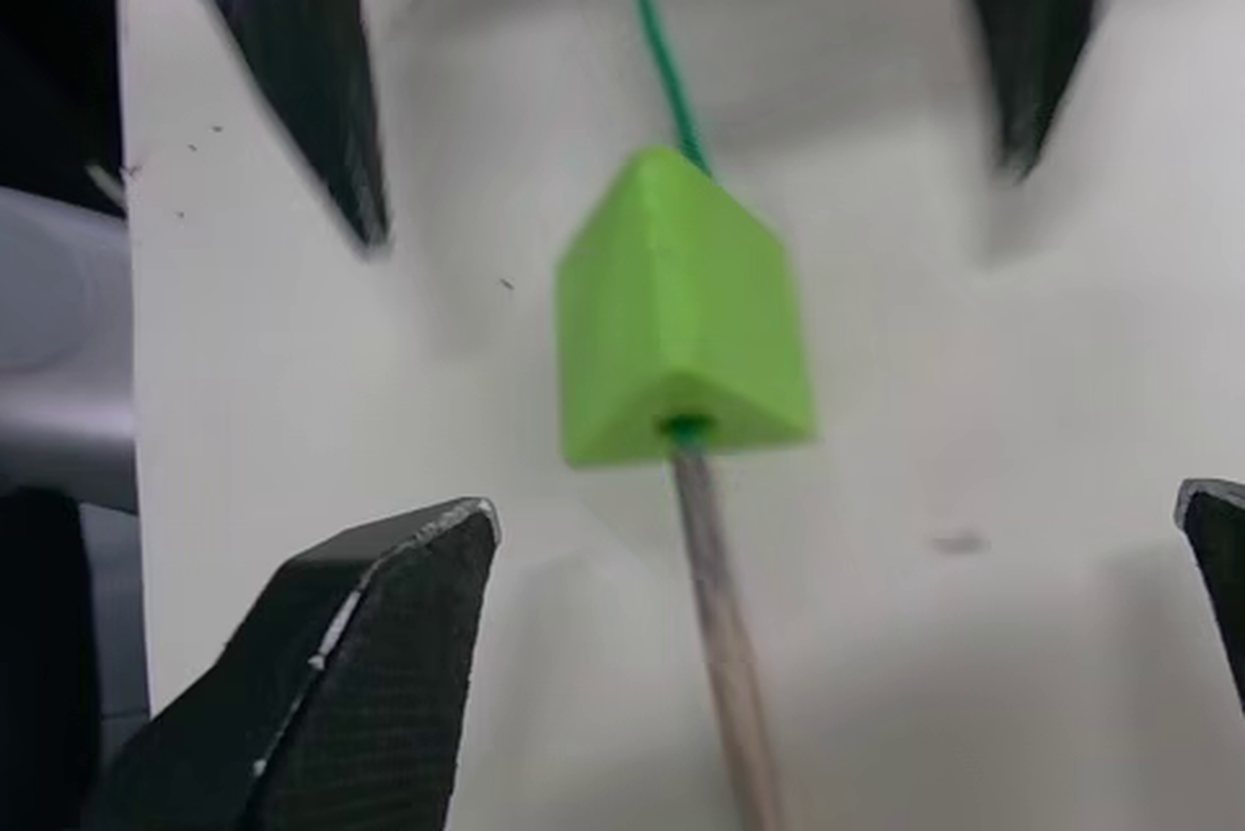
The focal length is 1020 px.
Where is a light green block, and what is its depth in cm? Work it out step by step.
Position in the image: (676, 286)
Edges: (651, 148), (686, 415)
Size in pixels = √((686 - 651)² + (415 - 148)²) = 269 px
Physical size ≈ 3.2 cm
Depth = focal length · physical size / size in pixels = 1020 · 3.2 / 269 = 12.1 cm
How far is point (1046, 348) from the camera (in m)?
0.137
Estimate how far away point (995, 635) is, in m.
0.122
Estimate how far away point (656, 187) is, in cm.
11.9
